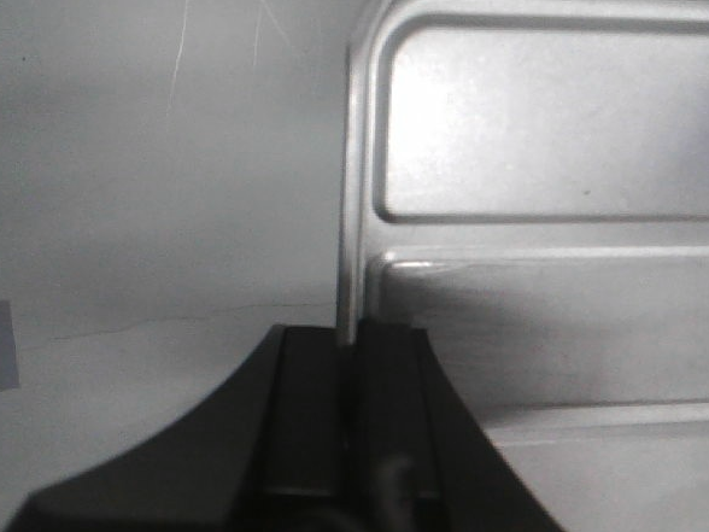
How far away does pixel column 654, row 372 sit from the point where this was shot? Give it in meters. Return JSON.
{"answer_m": 0.145}
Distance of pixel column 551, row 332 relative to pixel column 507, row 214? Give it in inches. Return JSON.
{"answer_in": 1.2}
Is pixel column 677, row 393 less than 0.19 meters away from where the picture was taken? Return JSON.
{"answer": true}
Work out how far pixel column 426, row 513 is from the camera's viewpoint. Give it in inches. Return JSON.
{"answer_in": 2.9}
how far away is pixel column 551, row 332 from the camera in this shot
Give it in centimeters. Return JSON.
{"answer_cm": 14.0}
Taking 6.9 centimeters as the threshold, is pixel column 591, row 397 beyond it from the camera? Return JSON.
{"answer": true}
